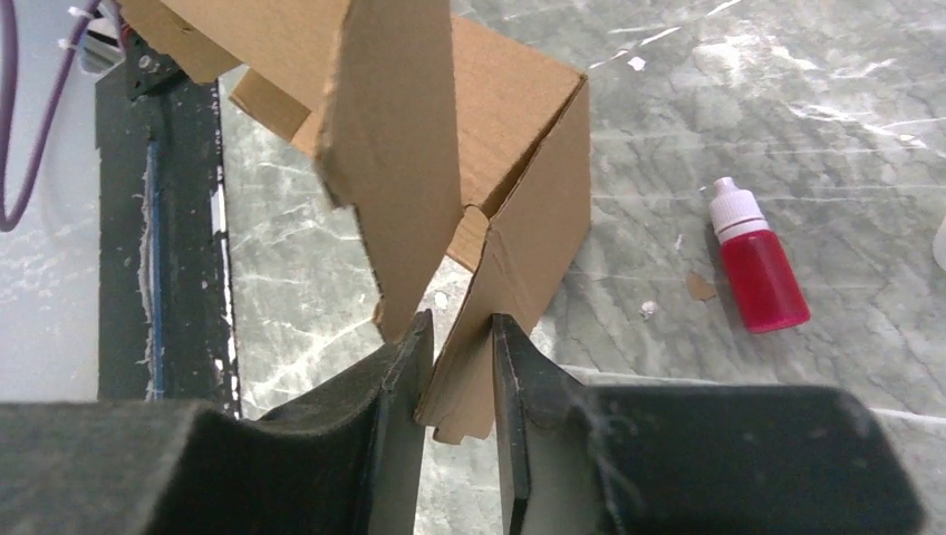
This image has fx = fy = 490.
how far from the paper box at (435,116) are the gripper tips right now
(A) 7.2 centimetres (B) 10.7 centimetres
A
How far back from the lens is the small red dropper bottle at (766,292)?
(A) 16.6 centimetres (B) 27.6 centimetres (C) 10.0 centimetres (D) 6.0 centimetres
A
I need to center on the small red dropper bottle at (766,292). Shift left or right?
(A) left (B) right
B
